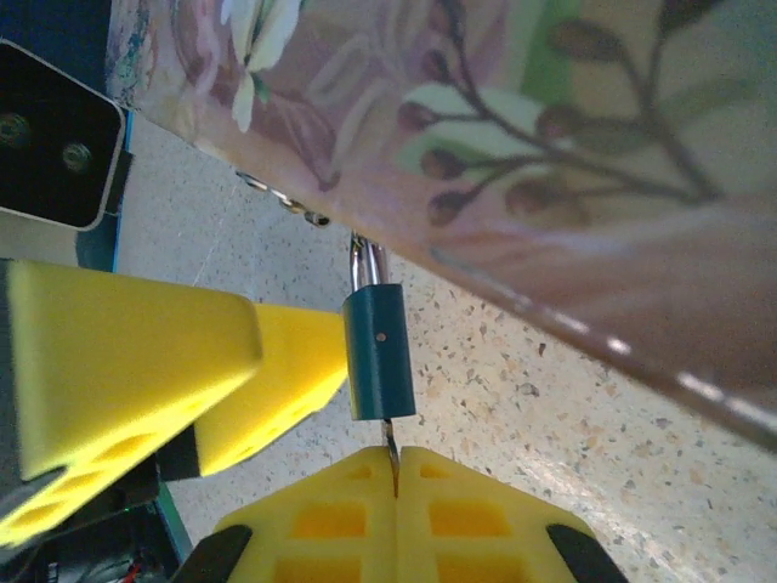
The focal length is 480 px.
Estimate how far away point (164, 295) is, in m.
0.08
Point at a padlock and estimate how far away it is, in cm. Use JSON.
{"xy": [379, 352], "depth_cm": 8.5}
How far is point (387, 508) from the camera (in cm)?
6.8
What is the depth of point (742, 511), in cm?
9.2
